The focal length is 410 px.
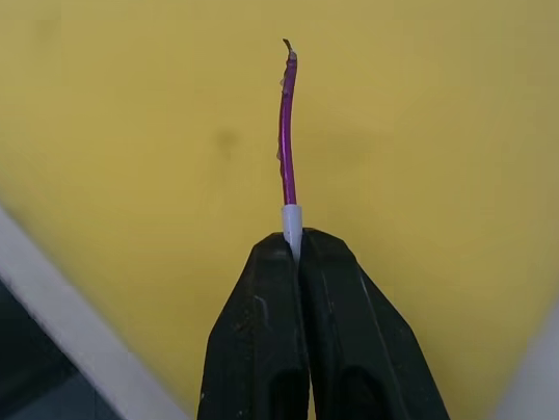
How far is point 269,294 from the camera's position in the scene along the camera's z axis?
7.0 cm

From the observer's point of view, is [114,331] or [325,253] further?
[114,331]

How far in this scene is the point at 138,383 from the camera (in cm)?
12.6

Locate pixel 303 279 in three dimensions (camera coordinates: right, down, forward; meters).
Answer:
(0.005, 0.014, 0.079)

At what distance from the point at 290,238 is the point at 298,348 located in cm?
3.2

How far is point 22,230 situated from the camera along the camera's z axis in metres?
0.137

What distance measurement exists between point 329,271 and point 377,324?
0.045ft

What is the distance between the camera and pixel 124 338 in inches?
5.09

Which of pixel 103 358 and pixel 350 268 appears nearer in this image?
pixel 350 268

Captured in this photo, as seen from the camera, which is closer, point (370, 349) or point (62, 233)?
point (370, 349)

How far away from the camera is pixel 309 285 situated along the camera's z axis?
0.076 metres

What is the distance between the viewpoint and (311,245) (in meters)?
0.085

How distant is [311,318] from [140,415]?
84 millimetres

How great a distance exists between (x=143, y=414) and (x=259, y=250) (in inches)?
3.07

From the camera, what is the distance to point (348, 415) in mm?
62

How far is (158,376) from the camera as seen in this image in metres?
0.127

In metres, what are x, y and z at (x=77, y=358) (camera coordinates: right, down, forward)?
(-0.066, 0.048, 0.127)

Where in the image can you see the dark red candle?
(287,130)
